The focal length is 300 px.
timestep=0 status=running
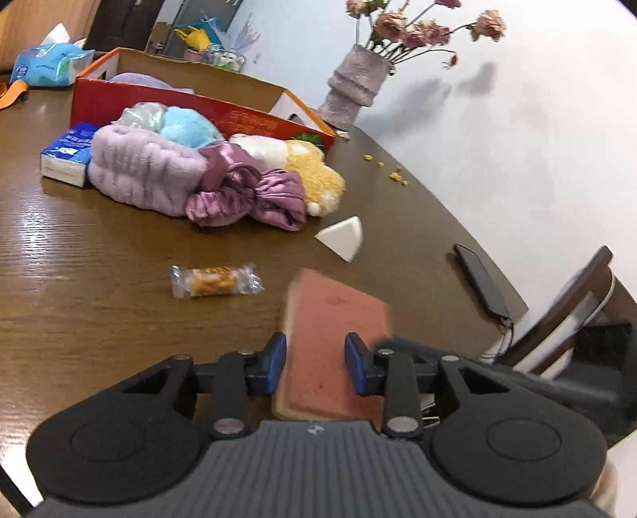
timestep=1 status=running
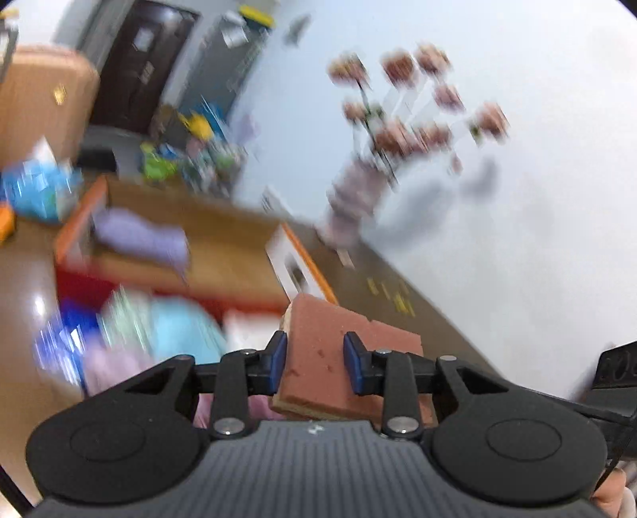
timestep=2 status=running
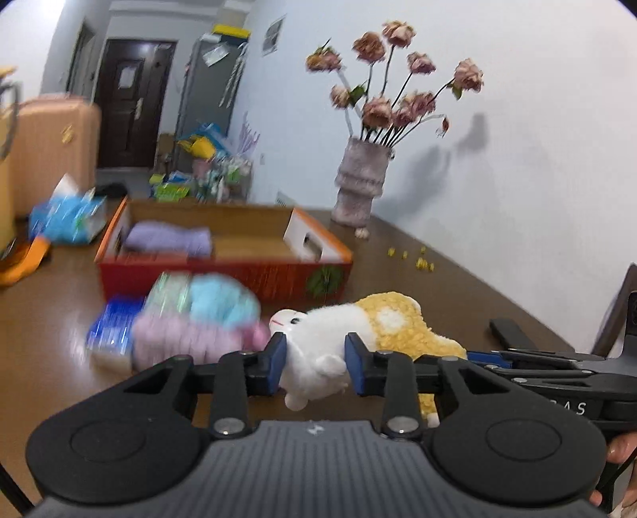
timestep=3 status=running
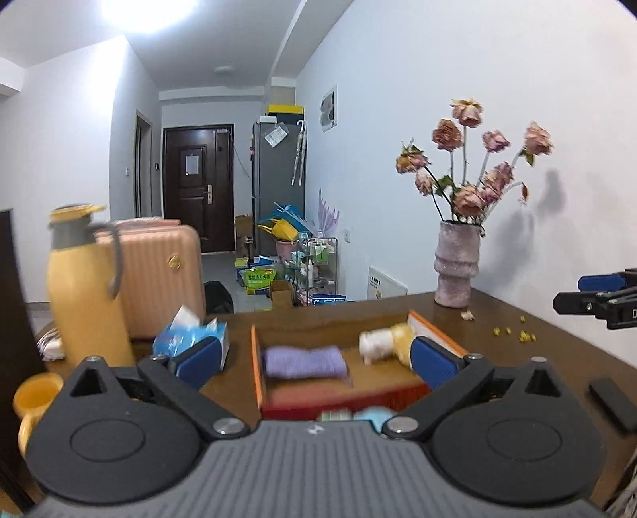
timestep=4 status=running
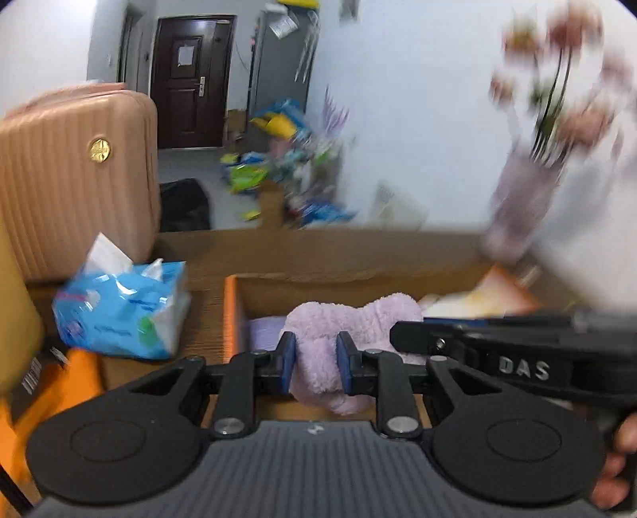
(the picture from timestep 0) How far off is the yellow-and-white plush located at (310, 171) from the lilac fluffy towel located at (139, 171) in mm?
175
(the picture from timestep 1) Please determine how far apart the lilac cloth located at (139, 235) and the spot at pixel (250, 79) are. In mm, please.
2800
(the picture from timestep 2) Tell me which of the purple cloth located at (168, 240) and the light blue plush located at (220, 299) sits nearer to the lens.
light blue plush
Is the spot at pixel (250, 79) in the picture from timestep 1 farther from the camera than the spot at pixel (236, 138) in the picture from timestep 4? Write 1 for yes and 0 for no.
0
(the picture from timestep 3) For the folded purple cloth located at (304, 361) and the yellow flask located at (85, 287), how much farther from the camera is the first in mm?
128
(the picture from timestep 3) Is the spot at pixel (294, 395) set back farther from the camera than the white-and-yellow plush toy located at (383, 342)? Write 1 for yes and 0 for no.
0
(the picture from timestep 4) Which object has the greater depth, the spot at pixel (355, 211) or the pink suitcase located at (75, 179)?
spot at pixel (355, 211)
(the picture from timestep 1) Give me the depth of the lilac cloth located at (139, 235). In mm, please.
354
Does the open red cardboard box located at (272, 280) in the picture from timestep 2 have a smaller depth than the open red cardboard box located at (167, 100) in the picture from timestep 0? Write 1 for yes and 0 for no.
0
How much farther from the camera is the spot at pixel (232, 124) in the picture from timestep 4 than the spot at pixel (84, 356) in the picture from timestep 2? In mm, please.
3452
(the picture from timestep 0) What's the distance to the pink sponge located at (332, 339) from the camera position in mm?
171
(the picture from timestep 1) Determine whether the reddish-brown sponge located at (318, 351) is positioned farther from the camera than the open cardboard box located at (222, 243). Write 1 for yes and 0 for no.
0
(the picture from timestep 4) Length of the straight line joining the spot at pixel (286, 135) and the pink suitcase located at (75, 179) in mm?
2243
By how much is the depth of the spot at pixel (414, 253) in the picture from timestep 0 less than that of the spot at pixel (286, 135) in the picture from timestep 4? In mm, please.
1855
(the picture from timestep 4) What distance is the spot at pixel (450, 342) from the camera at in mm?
120
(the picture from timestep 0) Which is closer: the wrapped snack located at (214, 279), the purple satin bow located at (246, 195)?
wrapped snack
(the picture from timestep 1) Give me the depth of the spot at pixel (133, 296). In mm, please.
231
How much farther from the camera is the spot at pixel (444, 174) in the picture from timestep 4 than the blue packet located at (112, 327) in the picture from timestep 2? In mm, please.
805
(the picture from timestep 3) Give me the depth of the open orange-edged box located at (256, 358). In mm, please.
425
